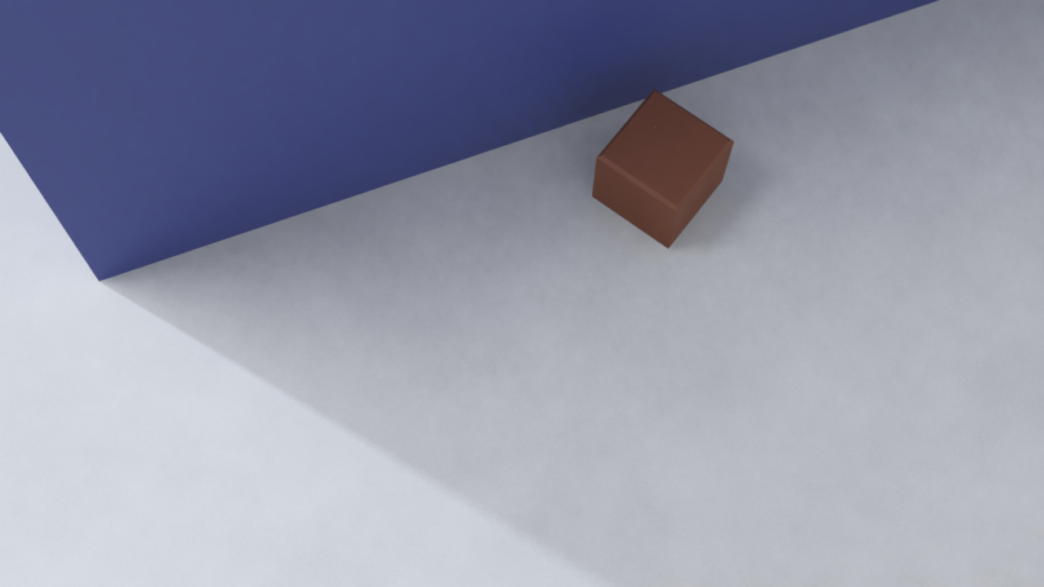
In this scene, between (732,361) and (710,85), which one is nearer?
(732,361)

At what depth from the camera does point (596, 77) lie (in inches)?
20.57

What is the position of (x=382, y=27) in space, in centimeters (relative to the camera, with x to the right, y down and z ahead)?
(-4.0, -7.7, 44.4)

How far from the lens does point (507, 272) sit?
526mm

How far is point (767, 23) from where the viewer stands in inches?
20.97

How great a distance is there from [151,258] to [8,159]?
0.221 feet

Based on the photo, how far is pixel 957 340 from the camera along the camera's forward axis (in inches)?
20.40

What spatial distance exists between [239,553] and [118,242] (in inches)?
4.30

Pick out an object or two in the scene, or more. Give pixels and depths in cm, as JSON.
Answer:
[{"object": "cube", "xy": [661, 168], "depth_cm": 50.4}]

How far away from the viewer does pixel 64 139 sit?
436mm

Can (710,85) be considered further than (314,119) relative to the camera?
Yes

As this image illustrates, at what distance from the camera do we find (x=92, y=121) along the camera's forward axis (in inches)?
17.05

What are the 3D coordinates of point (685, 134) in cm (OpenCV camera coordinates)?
(5.4, -5.3, 50.9)

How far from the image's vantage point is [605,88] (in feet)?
1.746

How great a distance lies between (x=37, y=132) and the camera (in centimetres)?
42.8

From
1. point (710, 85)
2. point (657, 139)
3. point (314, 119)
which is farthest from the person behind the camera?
point (710, 85)

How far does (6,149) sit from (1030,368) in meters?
0.361
